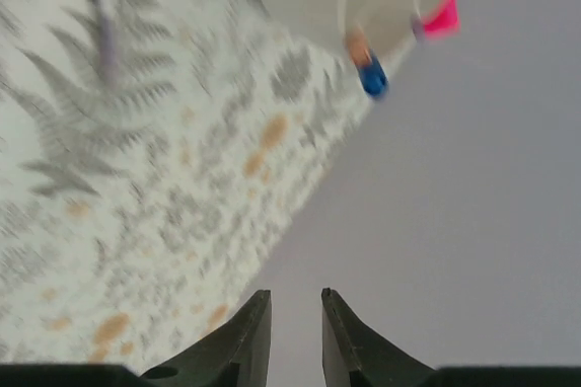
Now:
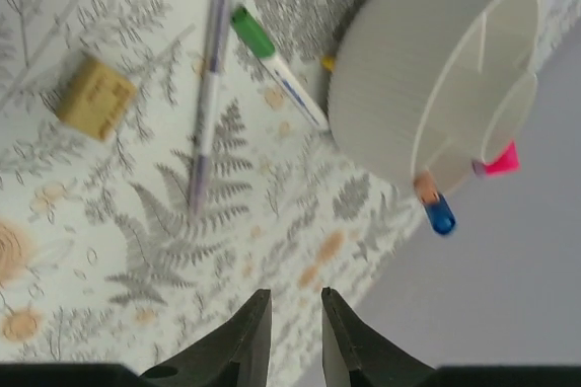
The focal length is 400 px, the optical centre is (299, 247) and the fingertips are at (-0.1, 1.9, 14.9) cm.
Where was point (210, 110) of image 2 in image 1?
out of view
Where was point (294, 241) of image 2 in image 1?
[233, 126]
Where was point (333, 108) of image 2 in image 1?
out of view
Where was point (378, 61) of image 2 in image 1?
out of view
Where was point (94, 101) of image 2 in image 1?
out of view
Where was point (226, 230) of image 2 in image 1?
[152, 111]
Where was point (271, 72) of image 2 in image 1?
out of view
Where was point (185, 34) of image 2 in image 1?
out of view
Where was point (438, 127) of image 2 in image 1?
out of view
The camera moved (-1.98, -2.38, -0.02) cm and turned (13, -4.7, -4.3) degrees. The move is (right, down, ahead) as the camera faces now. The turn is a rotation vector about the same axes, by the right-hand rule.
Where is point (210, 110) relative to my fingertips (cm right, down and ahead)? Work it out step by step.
In image 1: out of view, so can't triangulate
Depth by eye ≈ 23.3 cm
Right of the camera = (x − centre x) × depth ÷ focal length = (210 − 299) × 23.3 ÷ 400 = -5.2 cm
Down from the camera = (y − centre y) × depth ÷ focal length = (110 − 247) × 23.3 ÷ 400 = -8.0 cm
From the fingertips = (right, down, depth) − fingertips = (-5.2, -8.0, 23.3) − (-0.1, 1.9, 14.9) = (-5.1, -9.9, 8.4) cm
Would the fingertips close on that exact spot? no
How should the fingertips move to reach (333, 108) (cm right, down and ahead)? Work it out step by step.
In image 1: out of view, so can't triangulate
Depth by eye ≈ 28.5 cm
Right of the camera = (x − centre x) × depth ÷ focal length = (333 − 299) × 28.5 ÷ 400 = 2.4 cm
Down from the camera = (y − centre y) × depth ÷ focal length = (108 − 247) × 28.5 ÷ 400 = -9.9 cm
From the fingertips = (right, down, depth) − fingertips = (2.4, -9.9, 28.5) − (-0.1, 1.9, 14.9) = (2.5, -11.8, 13.6) cm
Would the fingertips close on that exact spot? no
